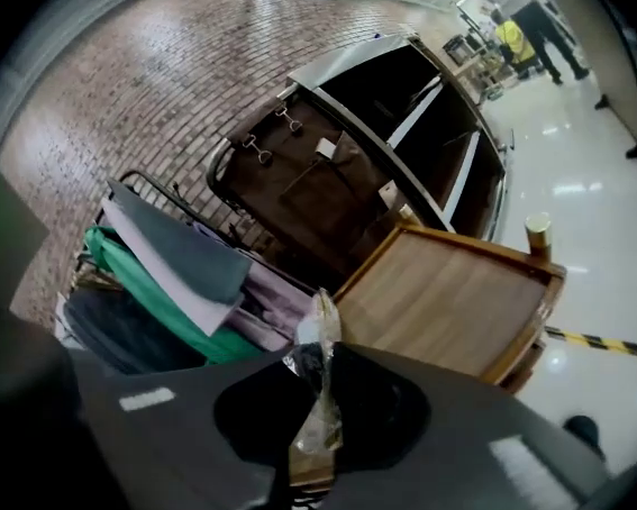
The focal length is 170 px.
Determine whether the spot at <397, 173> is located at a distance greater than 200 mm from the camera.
Yes.

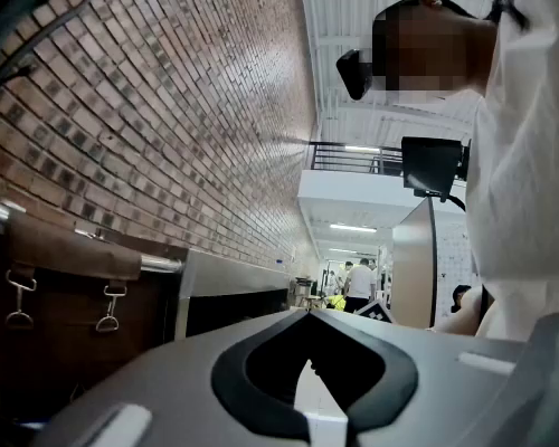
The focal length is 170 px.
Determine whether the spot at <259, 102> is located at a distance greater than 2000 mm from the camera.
No.

